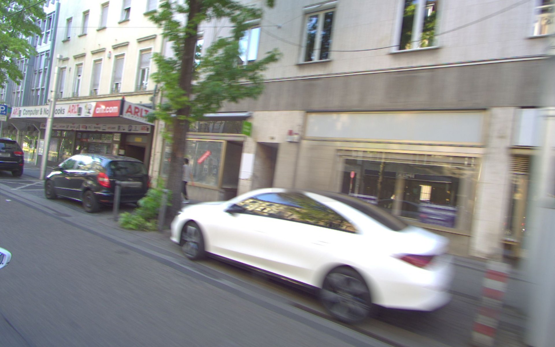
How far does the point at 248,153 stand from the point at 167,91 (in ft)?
16.4

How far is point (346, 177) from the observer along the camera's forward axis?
14714 mm

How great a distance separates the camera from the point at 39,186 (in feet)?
39.6

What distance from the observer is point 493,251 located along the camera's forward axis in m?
7.05

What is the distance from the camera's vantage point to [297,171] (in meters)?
10.1

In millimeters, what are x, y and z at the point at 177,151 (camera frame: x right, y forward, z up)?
(-2549, 7152, 731)

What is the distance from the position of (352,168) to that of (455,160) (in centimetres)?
790

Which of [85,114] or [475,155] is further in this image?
[85,114]

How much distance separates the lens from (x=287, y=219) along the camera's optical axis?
4085 millimetres

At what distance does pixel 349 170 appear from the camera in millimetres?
14950

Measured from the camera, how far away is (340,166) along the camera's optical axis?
9426 millimetres

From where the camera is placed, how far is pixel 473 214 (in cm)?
734

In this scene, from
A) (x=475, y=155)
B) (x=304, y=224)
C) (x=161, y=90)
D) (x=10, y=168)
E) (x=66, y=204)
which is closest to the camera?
(x=304, y=224)

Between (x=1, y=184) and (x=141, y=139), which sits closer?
(x=1, y=184)

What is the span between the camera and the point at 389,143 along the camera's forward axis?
8.51m

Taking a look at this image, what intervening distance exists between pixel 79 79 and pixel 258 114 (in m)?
16.4

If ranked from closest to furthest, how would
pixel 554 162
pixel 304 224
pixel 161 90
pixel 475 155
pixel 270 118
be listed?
pixel 304 224
pixel 554 162
pixel 161 90
pixel 475 155
pixel 270 118

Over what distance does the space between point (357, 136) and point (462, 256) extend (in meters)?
4.31

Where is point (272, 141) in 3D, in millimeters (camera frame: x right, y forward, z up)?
(-237, 10741, 1433)

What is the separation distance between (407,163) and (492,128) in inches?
83.9

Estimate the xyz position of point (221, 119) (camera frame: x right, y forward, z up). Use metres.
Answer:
(-2.70, 13.51, 2.81)

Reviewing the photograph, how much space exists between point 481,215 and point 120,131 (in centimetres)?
1702

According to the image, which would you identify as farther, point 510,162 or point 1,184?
point 1,184
